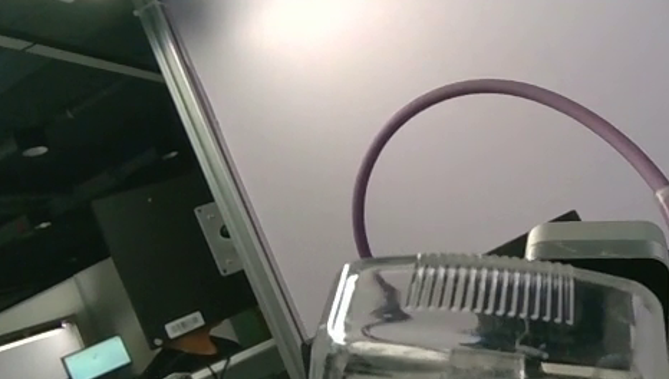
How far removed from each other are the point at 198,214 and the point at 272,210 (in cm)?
18.4

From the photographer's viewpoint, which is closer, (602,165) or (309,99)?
(602,165)

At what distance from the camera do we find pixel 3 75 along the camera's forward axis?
3.28 metres

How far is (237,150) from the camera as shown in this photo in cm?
87.4

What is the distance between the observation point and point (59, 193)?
449.0cm

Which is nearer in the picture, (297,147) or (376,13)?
(376,13)

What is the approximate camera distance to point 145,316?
939 mm

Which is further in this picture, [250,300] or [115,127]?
[115,127]

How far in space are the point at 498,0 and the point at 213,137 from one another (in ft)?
1.40

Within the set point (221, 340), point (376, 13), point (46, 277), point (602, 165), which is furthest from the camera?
point (46, 277)

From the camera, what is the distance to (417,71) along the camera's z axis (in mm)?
760

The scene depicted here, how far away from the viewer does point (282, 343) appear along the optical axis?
85.8cm

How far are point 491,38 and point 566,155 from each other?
0.547 ft

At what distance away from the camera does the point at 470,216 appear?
2.450ft

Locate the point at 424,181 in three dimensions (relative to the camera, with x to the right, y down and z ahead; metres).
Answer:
(0.114, -0.010, 0.770)

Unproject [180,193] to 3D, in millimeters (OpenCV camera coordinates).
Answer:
(-230, 6, 992)

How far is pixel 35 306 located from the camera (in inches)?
176.07

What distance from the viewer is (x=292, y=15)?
2.726ft

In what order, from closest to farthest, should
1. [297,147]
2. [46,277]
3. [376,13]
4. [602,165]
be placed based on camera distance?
1. [602,165]
2. [376,13]
3. [297,147]
4. [46,277]

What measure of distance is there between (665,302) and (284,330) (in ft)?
2.37

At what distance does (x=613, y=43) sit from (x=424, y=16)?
0.754 ft

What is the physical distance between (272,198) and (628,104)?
1.539 ft

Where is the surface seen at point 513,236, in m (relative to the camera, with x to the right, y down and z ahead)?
(0.216, 0.057, 0.723)
